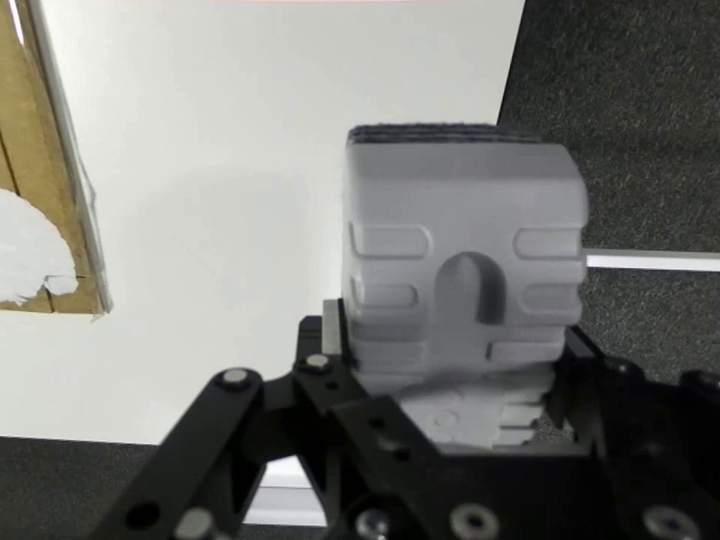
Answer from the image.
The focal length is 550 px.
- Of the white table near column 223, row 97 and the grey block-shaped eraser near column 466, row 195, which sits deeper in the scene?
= white table
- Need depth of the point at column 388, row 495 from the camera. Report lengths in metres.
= 0.084
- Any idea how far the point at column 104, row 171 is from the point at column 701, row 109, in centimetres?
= 105.4
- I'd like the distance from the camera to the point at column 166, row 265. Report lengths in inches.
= 10.9
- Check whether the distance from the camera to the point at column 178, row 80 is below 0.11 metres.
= no
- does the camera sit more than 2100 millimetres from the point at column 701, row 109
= no
